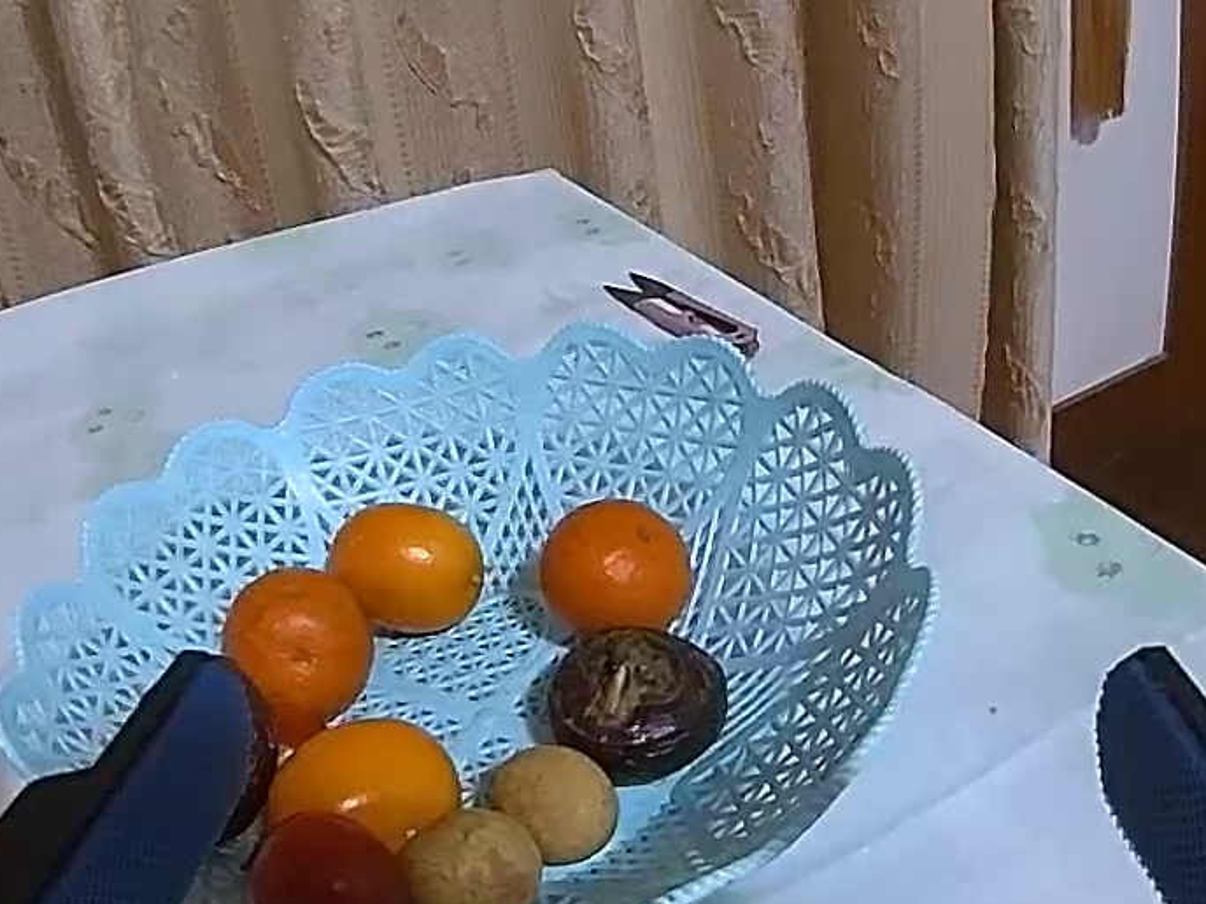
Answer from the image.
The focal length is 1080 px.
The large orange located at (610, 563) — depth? Roughly 26.0 centimetres from the viewpoint.
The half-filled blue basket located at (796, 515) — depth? Roughly 27.0 centimetres from the viewpoint.
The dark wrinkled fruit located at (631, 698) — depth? Roughly 22.7 centimetres from the viewpoint.
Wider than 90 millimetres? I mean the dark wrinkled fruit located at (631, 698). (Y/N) N.
